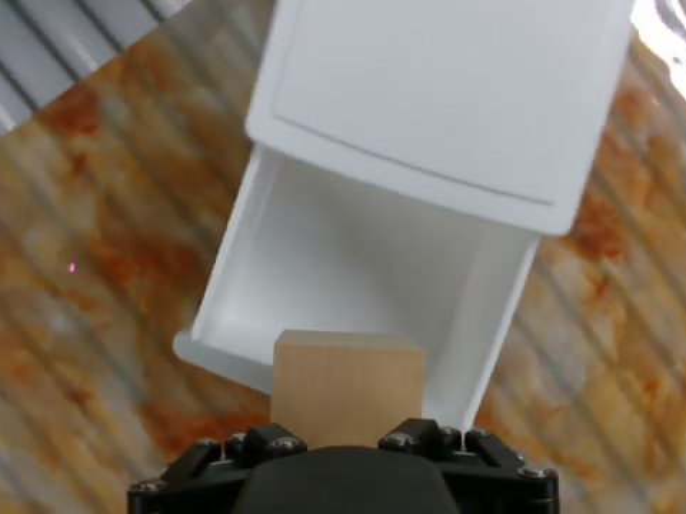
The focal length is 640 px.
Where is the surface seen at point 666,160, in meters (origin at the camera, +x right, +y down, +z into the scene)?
(0.264, -0.078, 0.527)

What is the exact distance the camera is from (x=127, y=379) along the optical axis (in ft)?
1.70

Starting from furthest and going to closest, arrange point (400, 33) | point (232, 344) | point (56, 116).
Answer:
point (56, 116), point (232, 344), point (400, 33)

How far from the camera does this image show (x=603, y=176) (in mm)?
526

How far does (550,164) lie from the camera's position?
320 millimetres

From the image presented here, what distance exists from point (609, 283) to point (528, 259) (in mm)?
232

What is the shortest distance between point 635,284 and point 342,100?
0.34 metres

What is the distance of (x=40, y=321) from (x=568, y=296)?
16.68 inches

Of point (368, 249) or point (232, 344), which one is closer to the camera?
point (232, 344)

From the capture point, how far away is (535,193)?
1.054ft

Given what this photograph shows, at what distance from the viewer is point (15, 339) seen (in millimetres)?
511

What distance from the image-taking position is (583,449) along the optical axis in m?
0.54

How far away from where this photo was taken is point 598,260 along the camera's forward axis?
0.53 meters

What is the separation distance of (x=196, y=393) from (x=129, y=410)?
0.06m

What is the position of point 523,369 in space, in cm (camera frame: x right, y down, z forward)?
(14.9, 9.3, 53.1)

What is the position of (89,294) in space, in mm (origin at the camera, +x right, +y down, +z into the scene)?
(-200, 30, 512)

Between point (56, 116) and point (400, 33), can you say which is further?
point (56, 116)

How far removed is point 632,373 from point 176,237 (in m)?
0.39

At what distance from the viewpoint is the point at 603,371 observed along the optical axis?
53.4 centimetres

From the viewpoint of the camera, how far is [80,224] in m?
0.51

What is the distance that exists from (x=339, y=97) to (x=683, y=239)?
36.1 cm

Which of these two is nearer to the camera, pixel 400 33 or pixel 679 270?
pixel 400 33

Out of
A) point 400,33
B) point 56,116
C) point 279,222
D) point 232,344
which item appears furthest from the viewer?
point 56,116
